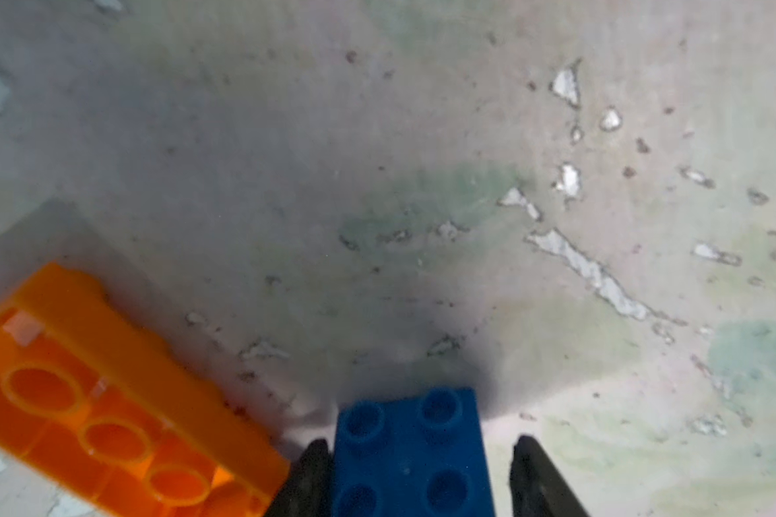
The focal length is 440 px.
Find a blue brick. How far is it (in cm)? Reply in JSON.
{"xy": [412, 501], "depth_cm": 8.1}
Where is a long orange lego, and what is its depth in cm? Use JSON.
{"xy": [64, 383], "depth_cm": 7.9}
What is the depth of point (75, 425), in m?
0.09
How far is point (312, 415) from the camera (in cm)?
9.9
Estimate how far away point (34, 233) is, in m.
0.07
